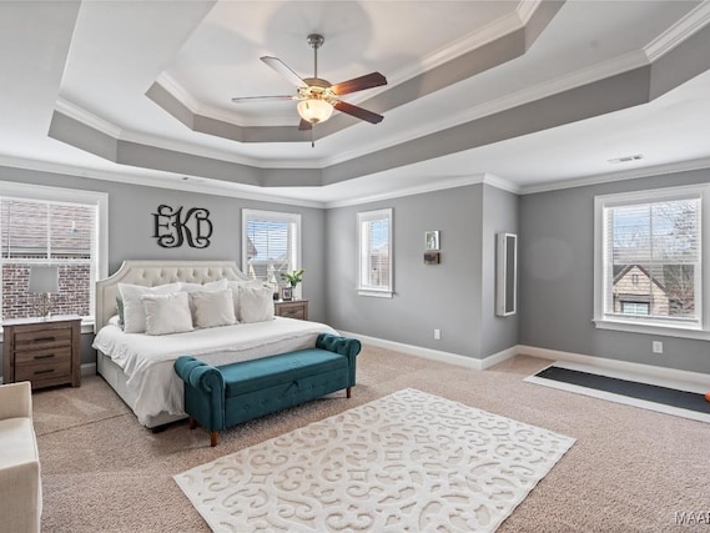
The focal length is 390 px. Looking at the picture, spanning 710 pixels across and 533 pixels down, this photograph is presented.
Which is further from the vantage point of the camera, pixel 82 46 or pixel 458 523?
pixel 82 46

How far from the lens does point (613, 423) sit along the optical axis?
320 centimetres

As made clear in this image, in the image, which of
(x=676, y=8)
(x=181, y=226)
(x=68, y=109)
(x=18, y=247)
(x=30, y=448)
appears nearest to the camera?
(x=30, y=448)

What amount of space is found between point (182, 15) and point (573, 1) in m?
2.15

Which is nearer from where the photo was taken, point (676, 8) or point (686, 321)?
point (676, 8)

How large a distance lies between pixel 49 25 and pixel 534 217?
5.43 metres

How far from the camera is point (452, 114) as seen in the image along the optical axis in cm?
368

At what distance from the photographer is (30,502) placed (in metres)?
1.61

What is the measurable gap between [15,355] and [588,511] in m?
4.90

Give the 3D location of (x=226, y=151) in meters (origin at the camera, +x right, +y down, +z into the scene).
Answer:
(-1.62, -1.45, 4.86)

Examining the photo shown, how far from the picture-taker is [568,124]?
10.0 feet

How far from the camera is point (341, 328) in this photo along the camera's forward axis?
6774mm

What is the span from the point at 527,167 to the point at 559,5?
2443 mm

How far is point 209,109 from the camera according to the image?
407 cm

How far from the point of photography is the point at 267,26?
8.84 feet

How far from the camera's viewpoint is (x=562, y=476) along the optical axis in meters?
2.43

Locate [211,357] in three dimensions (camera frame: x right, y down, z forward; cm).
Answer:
(-120, 76, 321)

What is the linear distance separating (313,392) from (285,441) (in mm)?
640

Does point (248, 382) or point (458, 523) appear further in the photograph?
point (248, 382)

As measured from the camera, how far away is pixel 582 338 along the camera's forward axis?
199 inches

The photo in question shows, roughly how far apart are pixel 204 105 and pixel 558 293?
4.96 m

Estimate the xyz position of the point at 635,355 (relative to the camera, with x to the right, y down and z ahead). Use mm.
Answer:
(3384, 1068, 4645)

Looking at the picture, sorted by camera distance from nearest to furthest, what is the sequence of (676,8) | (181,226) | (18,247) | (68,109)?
(676,8), (68,109), (18,247), (181,226)
